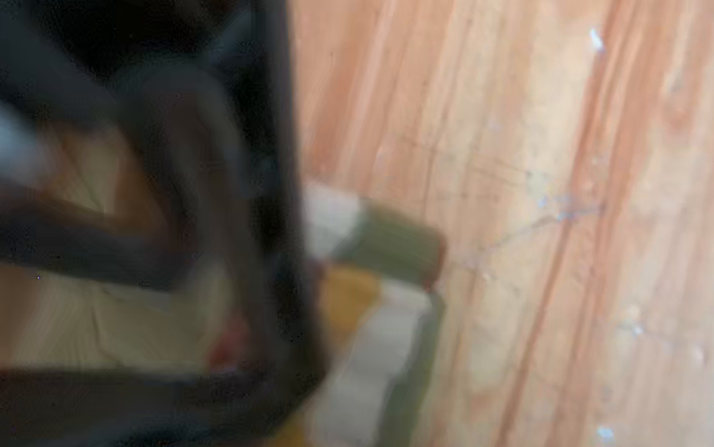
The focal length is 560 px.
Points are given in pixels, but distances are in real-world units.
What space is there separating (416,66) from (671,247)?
0.207 ft

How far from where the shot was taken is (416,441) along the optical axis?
0.11 meters

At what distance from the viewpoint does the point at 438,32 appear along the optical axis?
0.434 feet

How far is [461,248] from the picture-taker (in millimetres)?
119

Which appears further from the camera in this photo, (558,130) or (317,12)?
(317,12)

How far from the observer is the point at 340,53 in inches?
5.58

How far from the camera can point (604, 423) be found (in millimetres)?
102

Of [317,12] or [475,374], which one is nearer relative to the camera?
[475,374]

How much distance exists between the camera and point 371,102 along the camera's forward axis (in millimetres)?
135

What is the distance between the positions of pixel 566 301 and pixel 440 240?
2.6 centimetres

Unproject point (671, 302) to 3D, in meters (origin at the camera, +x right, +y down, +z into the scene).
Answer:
(0.054, 0.013, 0.103)

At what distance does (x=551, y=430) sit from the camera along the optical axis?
0.10 m

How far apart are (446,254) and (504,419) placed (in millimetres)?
31

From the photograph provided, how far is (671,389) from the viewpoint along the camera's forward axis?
100 mm

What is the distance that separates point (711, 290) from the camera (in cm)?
10.1

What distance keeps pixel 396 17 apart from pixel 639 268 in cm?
7.5

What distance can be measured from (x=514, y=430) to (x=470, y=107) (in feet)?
0.20

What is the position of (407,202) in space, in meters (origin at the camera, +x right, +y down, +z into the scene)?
(0.011, -0.005, 0.125)

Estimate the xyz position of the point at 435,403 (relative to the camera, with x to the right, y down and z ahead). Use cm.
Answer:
(1.5, 3.3, 11.4)

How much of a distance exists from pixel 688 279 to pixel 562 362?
0.082 feet
